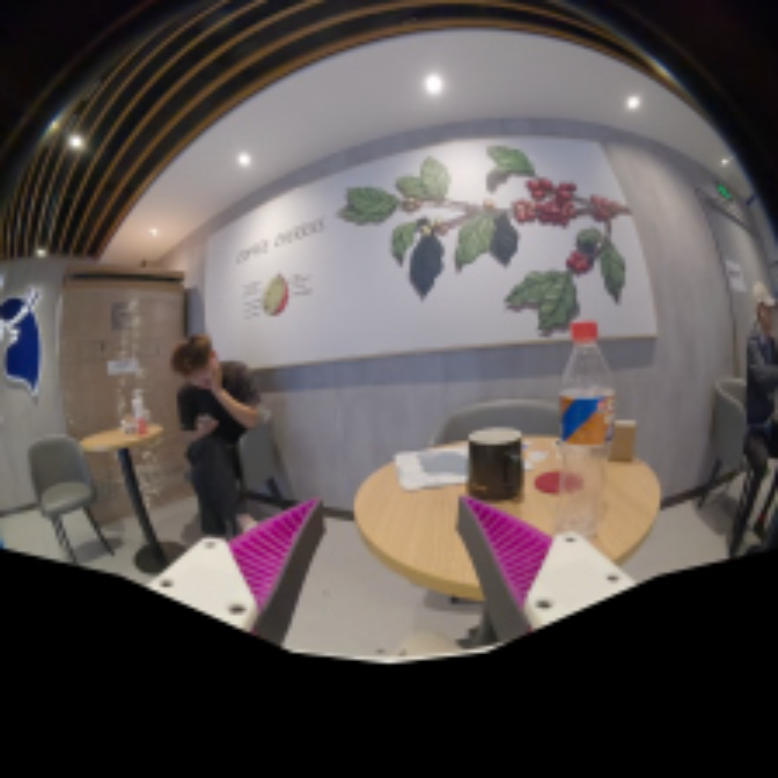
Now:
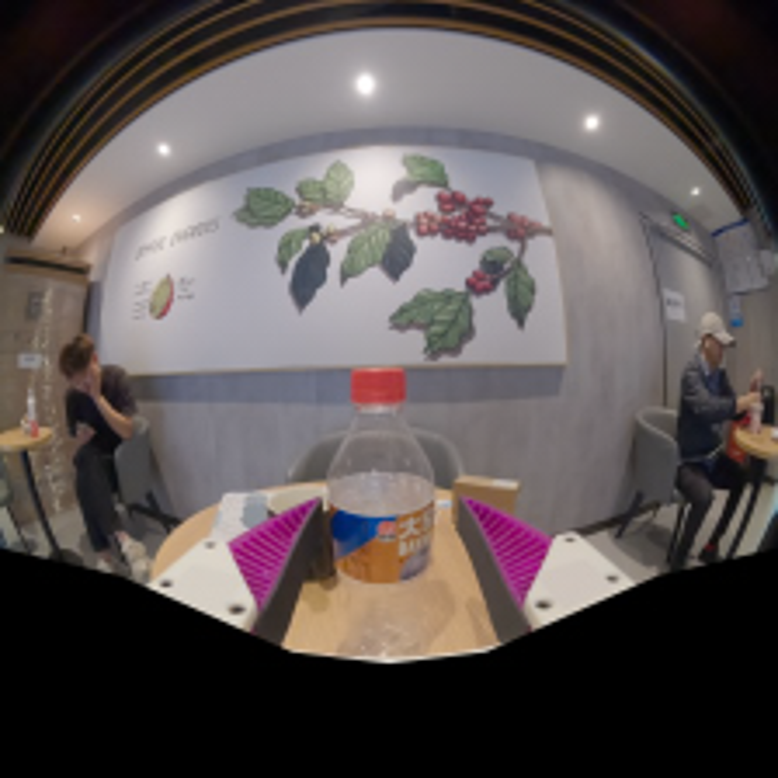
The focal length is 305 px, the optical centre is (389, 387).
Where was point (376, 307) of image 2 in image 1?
[491, 290]
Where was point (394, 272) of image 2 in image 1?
[503, 258]
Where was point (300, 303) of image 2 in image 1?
[421, 291]
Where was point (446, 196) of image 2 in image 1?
[535, 183]
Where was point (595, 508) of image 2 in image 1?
[683, 478]
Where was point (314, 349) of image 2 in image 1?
[438, 332]
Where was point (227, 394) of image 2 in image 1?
[355, 378]
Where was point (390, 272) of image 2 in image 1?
[500, 258]
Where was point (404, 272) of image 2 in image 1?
[512, 257]
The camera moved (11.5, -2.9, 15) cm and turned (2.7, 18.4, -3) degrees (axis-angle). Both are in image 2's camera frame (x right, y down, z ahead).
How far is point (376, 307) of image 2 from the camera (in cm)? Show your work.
Same point in image 1: (491, 290)
Lens distortion: too large to triangulate
Depth ≈ 131.5 cm
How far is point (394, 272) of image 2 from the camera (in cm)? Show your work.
Same point in image 1: (503, 258)
Lens distortion: too large to triangulate
Depth ≈ 130.2 cm
